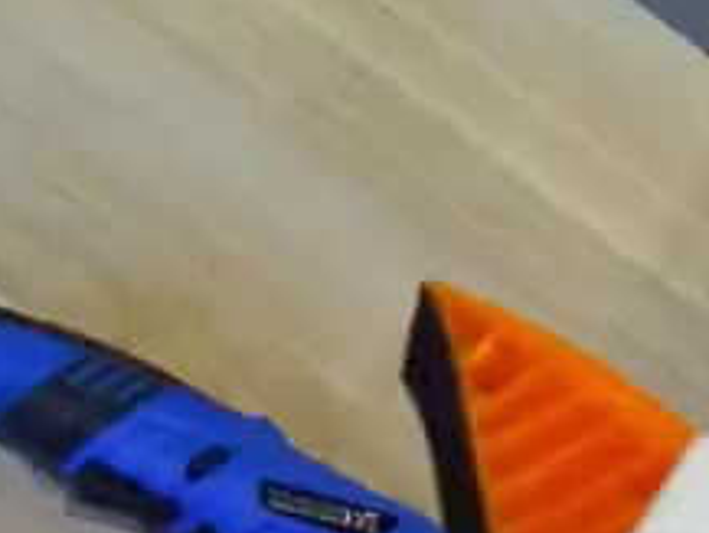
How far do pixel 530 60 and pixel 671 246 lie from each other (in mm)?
103

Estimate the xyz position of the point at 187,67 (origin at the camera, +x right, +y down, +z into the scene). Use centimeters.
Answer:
(-6.7, -8.1, 47.9)

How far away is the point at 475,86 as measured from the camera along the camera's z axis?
0.549m

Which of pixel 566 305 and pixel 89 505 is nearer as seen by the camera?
pixel 89 505

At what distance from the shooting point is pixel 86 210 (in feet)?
1.426

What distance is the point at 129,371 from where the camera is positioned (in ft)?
1.259

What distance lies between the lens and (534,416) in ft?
0.517

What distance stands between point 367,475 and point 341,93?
0.161 meters

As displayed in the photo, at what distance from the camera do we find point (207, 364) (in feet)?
1.436

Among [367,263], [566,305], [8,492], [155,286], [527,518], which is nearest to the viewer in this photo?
[527,518]

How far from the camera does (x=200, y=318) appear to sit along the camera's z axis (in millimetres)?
442

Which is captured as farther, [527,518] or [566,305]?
[566,305]

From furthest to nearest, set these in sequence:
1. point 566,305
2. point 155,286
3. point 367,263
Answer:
point 566,305 → point 367,263 → point 155,286

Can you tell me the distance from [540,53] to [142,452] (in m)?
0.294

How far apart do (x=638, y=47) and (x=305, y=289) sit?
9.16 inches

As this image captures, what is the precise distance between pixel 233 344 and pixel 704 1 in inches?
53.32

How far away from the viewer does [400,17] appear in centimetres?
54.2

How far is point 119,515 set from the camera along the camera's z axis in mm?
401

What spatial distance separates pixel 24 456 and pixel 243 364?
98 millimetres

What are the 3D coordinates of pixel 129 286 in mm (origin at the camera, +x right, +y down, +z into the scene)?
(-82, 7, 433)

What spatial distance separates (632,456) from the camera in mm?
150

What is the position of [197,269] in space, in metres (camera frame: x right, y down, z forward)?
(-0.059, 0.001, 0.449)

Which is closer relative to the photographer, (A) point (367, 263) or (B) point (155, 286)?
(B) point (155, 286)
